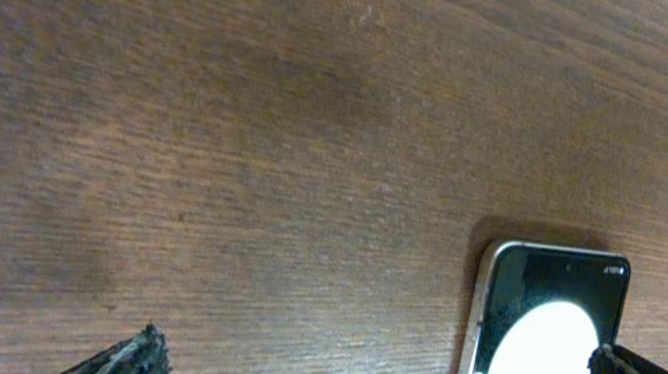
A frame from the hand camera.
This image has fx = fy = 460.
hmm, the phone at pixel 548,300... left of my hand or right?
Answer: Looks like right.
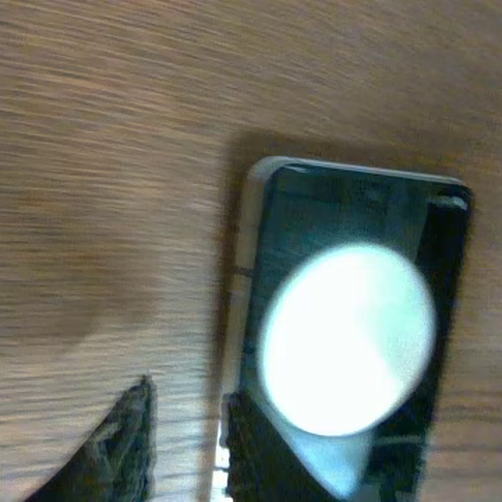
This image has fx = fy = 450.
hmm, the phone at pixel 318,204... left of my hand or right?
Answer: Looks like right.
